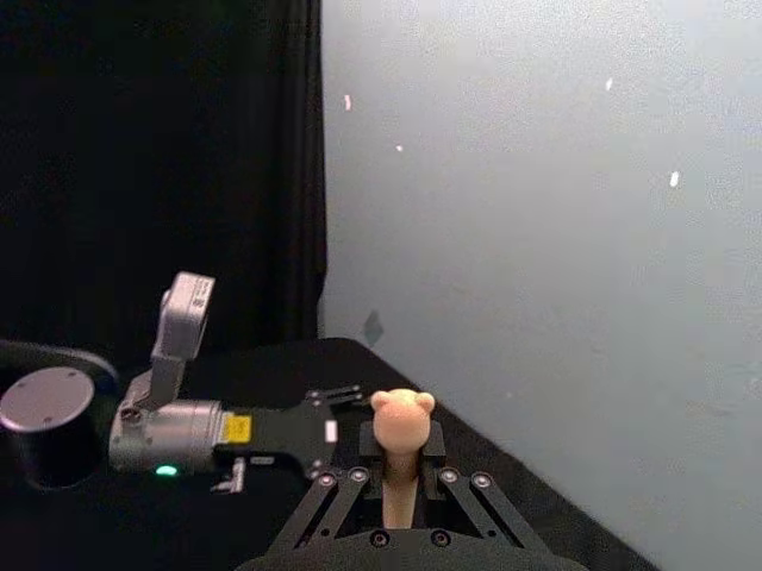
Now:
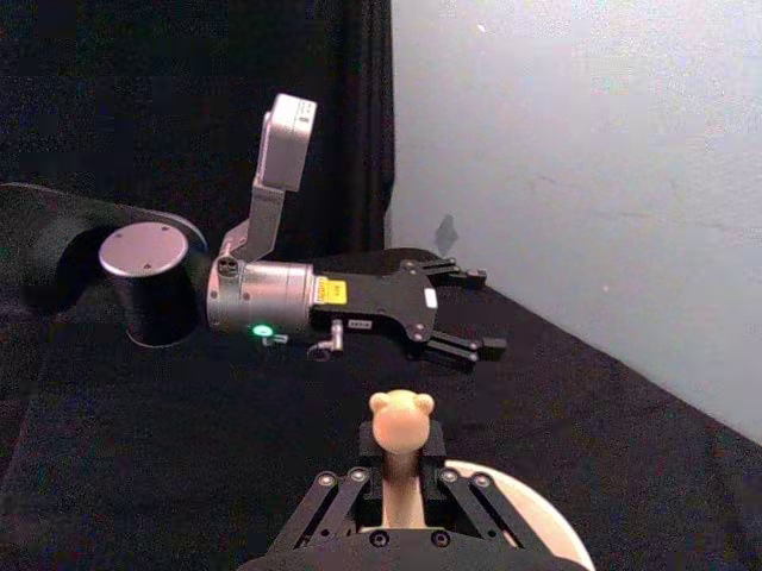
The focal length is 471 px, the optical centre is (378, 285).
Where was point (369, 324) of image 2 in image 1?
[271, 460]
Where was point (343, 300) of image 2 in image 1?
[247, 437]
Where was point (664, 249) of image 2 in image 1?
[554, 364]
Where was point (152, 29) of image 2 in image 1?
[89, 133]
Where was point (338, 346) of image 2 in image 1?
[238, 487]
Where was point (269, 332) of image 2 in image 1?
[173, 471]
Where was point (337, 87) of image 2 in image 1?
[272, 185]
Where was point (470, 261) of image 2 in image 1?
[394, 354]
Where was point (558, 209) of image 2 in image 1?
[468, 317]
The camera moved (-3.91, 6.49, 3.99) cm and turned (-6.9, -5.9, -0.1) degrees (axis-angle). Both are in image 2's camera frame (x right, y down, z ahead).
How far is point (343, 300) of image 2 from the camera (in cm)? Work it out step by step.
Match in image 1: (247, 437)
Lens distortion: small
Without the rotation = (247, 437) rotated by (6.9, 5.9, 0.1) degrees = (301, 374)
Disparity in y = 374 - 300 = 74 px
Pixels from centre = 374 - 285 = 89 px
Depth = (focal length · move down - pixels from centre · move ahead) / disparity = (471 · 6.49 - 89 · 3.99) / 74 = (3056.79 - 355.11) / 74 = 2701.68 / 74 = 36.5 cm
